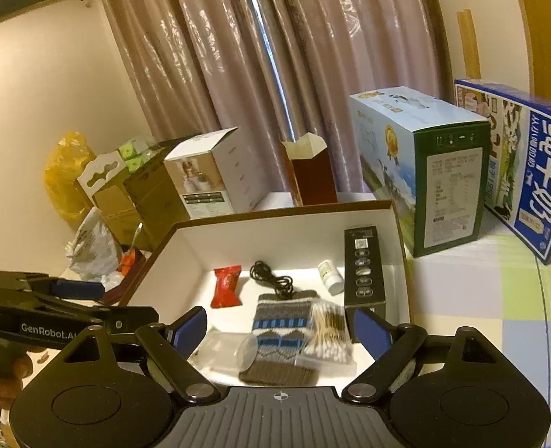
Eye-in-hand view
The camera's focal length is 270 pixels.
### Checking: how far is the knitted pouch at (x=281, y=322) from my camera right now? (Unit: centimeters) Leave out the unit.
33.6

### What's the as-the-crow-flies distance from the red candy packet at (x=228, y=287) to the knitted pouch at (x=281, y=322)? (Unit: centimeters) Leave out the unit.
11.5

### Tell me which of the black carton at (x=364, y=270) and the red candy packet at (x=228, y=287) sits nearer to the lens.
black carton

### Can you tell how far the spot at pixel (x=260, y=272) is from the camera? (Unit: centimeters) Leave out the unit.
42.5

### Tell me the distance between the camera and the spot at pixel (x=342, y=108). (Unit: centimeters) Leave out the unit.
123.0

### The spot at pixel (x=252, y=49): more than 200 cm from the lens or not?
no

